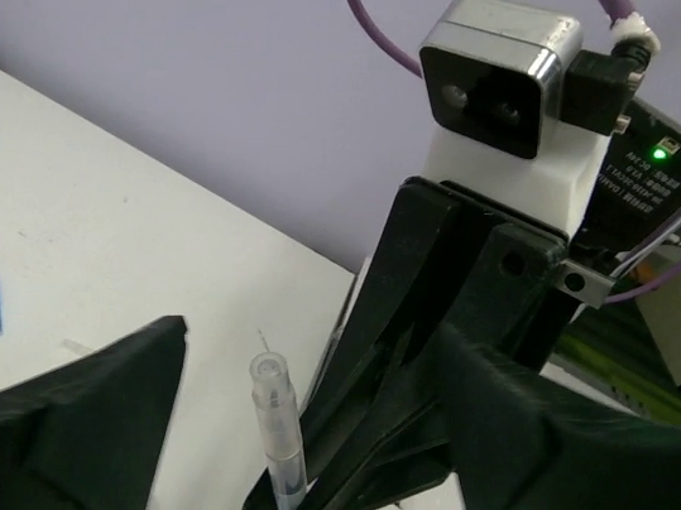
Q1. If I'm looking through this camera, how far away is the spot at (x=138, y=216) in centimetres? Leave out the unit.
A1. 65.5

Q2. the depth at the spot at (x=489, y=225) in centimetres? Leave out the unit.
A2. 16.3

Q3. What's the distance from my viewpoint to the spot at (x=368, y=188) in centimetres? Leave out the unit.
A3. 75.5

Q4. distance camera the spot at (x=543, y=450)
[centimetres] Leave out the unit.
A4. 7.6

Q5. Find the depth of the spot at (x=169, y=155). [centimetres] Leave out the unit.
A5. 80.5

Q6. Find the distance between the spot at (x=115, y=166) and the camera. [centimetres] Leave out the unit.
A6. 71.2

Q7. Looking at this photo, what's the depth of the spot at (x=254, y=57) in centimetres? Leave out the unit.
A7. 69.9

